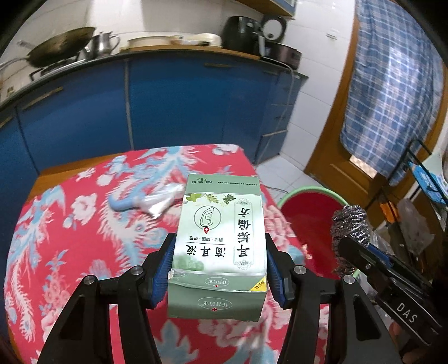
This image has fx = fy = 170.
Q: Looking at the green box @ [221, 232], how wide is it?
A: 0.055 meters
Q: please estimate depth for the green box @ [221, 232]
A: 0.104 meters
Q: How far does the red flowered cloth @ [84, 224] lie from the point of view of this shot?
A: 0.218 meters
